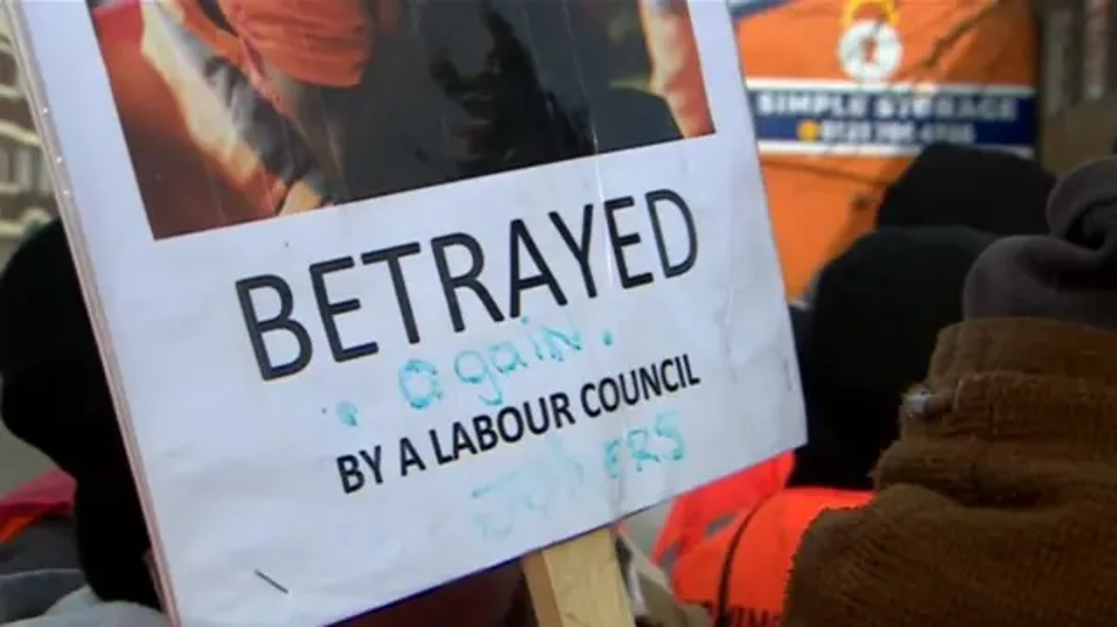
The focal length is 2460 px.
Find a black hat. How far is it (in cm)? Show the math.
Position in the image: (875, 343)
Endpoints: (812, 482), (927, 227)
Size in the image = √((927 - 812)² + (482 - 227)²) = 280 px
Actual size ≈ 29.0 cm
Distance = focal length · actual size / size in the image = 2460 · 29.0 / 280 = 254.8 cm
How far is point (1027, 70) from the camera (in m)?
3.481
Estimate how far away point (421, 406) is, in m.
1.825
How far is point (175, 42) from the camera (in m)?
1.782
